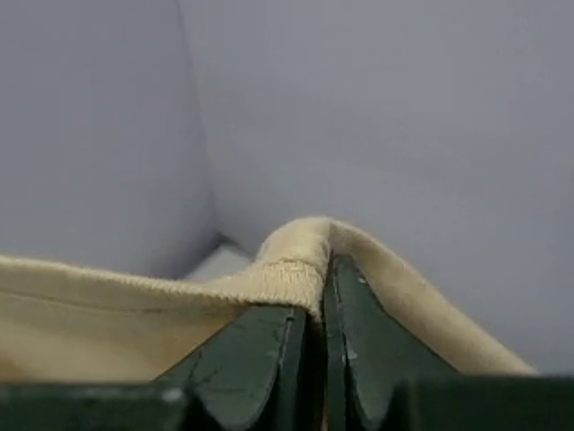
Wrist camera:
The point at (19,196) has a depth from the camera of 79cm.
The point at (471,136) has a depth from the camera of 72cm.
The point at (440,163) has a depth from the camera of 77cm.
The point at (75,114) has a depth from the camera of 81cm.
The point at (341,165) has a depth from the camera of 86cm.
